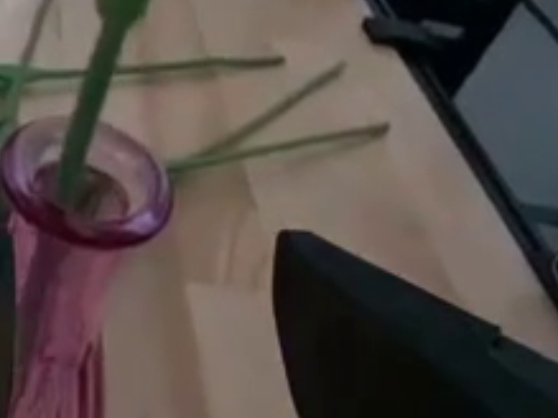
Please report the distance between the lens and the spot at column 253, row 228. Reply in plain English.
I'd estimate 400 millimeters.
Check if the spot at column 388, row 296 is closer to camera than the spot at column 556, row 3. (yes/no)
Yes.
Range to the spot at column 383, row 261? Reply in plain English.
Close to 422 millimeters.
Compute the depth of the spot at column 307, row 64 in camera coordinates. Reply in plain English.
Roughly 537 millimeters from the viewpoint.
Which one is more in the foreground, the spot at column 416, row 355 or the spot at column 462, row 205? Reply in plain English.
The spot at column 416, row 355, by the look of it.
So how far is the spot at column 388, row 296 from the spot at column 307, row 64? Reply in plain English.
roughly 457 millimeters
